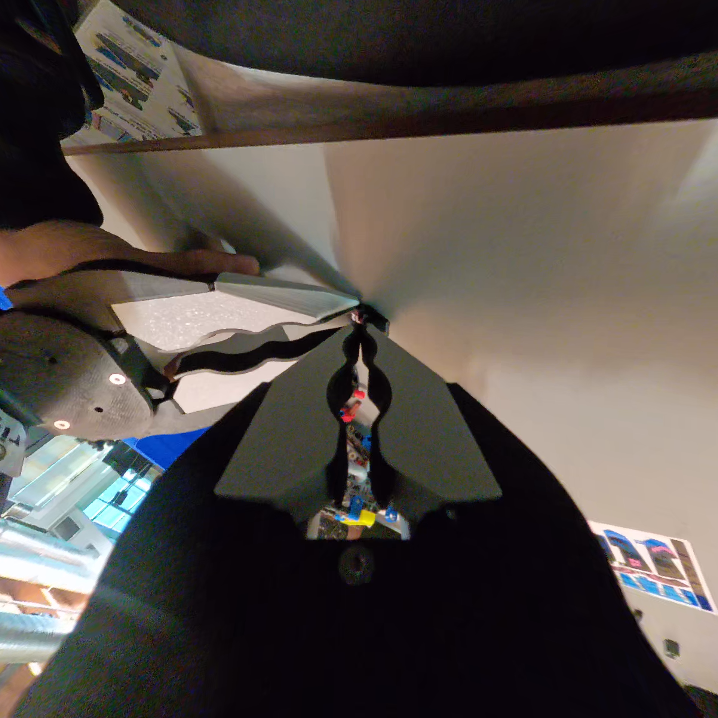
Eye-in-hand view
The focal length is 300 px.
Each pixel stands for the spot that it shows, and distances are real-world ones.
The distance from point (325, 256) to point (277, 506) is 11.4 centimeters.
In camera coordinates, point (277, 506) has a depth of 6.3 centimeters.
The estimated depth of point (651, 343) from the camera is 9.9 centimeters.
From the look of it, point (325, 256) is 14.4 centimeters from the camera.
